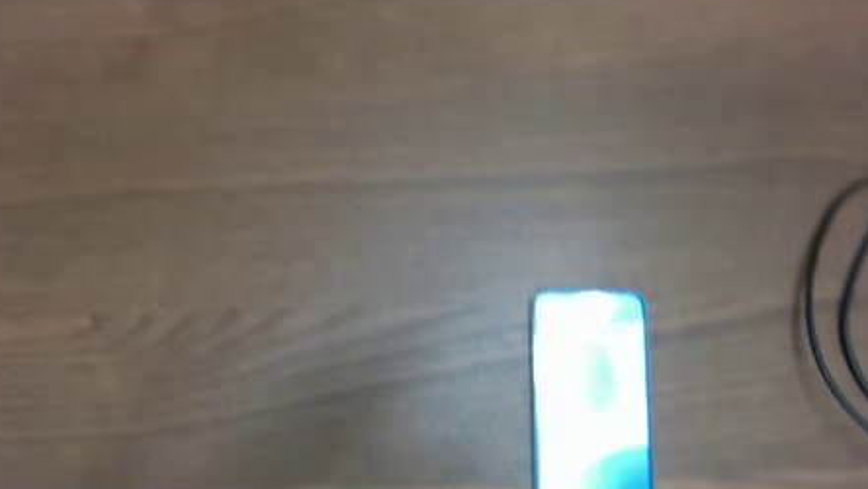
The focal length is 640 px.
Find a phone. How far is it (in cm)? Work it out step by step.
Location: (589, 323)
Endpoints: (535, 414), (650, 413)
Apparent size = sqrt((650 - 535)**2 + (414 - 413)**2) = 115 px
Physical size ~ 7.5 cm
Depth = focal length * physical size / apparent size = 640 * 7.5 / 115 = 41.7 cm
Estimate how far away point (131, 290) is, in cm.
43.9
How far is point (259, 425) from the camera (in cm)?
42.4
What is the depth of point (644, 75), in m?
0.455
